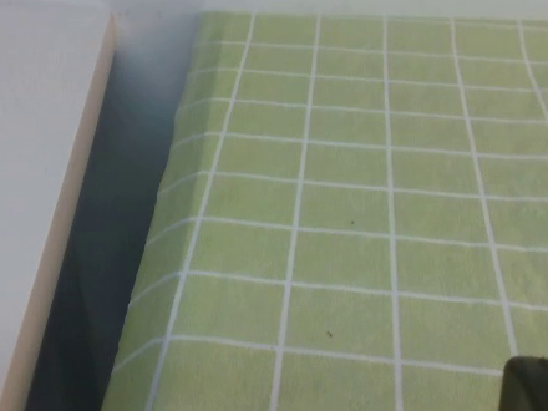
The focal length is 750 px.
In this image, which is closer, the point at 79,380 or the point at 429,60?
the point at 429,60

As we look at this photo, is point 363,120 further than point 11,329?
Yes

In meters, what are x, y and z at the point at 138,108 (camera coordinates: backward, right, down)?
(-0.662, -0.119, -0.085)

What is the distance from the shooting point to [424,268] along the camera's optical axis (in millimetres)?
373

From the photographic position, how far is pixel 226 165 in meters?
0.43

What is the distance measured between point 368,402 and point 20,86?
0.34 m

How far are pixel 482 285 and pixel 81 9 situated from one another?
1.318ft

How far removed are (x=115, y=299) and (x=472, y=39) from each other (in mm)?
449

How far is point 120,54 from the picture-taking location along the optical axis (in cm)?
62.9

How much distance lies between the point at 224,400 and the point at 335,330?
63 millimetres

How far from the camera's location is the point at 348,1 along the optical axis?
0.59 metres

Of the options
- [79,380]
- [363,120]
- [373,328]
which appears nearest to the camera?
[373,328]

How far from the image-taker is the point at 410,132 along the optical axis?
1.549ft

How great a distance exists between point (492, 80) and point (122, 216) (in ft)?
1.23

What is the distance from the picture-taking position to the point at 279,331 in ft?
1.10

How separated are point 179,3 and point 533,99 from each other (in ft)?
0.91

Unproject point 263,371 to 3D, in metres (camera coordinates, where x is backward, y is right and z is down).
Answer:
(-0.316, -0.004, 0.070)

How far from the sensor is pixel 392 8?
595 mm

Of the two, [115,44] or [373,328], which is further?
[115,44]

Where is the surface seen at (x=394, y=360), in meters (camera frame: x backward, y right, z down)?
(-0.325, 0.052, 0.067)

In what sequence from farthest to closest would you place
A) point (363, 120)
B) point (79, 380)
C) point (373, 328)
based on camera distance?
point (79, 380) → point (363, 120) → point (373, 328)

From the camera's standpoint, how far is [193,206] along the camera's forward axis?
403 millimetres

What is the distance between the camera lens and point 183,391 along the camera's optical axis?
0.30 meters
